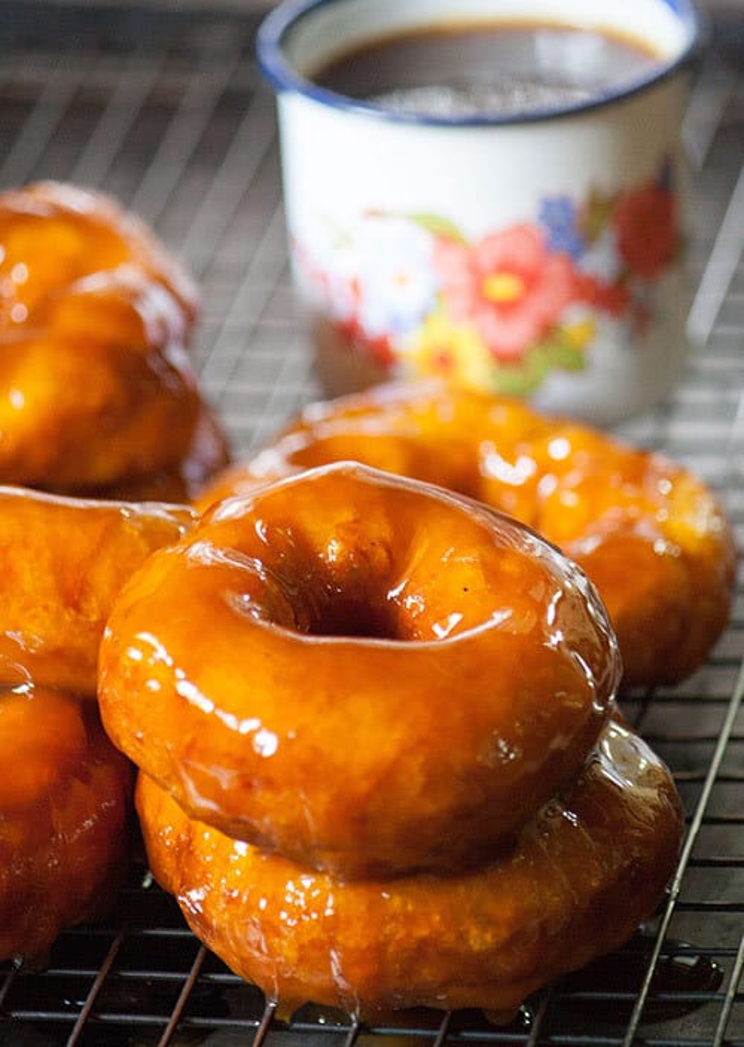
1. Which is the more faraway one, the spot at (55, 351) or the donut ring located at (436, 916)?
[1] the donut ring located at (436, 916) [2] the spot at (55, 351)
[2]
2. How far is the spot at (85, 521) from me, looking through this camera?
[1] 128.5 inches [2] 67.9 inches [3] 18.9 inches [4] 35.8 inches
[3]
3. Estimate the camera's range to the stack of donuts located at (386, 748).
[1] 4.8 inches [2] 9.0 inches [3] 31.2 inches [4] 16.7 inches
[4]
4. From where this photo was taken, how far away is the spot at (588, 546)?
[1] 20.6 inches [2] 40.3 inches [3] 78.7 inches
[1]
5. Find the depth of the spot at (363, 490).
[1] 100.9 inches [2] 18.1 inches [3] 56.9 inches [4] 32.1 inches
[2]
6. Quick check: how far is the stack of donuts located at (386, 748) from the donut ring located at (436, 916)?
[1] 1.4 inches [2] 2.4 inches
[1]
